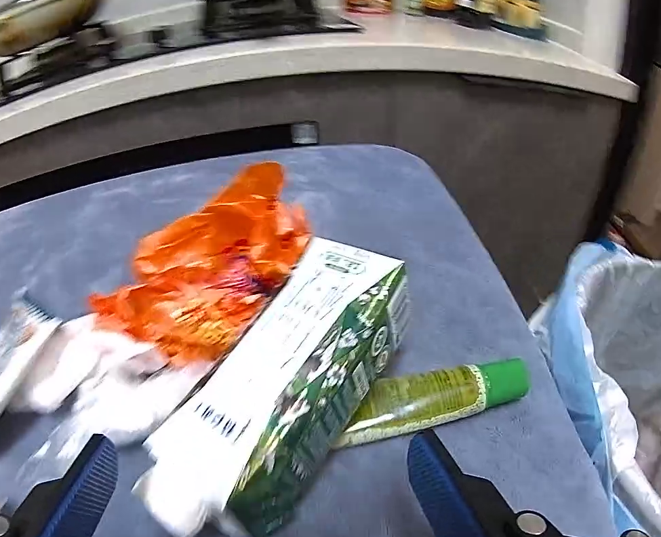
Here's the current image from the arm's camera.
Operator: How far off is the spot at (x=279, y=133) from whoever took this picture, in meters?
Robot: 0.618 m, roughly.
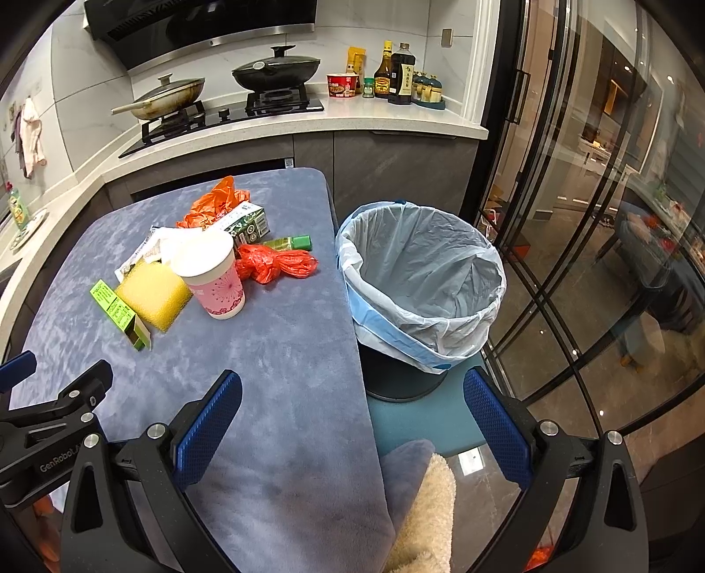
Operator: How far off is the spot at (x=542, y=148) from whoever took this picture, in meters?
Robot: 0.563 m, roughly.
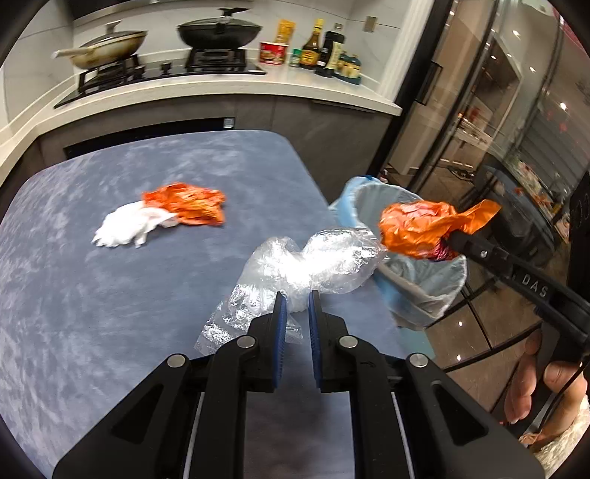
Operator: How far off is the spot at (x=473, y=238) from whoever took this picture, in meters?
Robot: 0.141 m, roughly.
